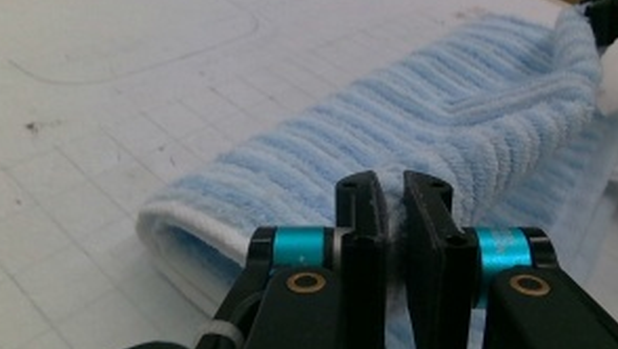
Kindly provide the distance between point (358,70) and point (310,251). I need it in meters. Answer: 0.220 m
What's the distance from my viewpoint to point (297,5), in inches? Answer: 13.6 in
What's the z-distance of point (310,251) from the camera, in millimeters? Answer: 82 mm
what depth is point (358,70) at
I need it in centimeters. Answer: 28.5 cm
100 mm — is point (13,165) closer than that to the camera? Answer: No
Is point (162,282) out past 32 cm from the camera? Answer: No
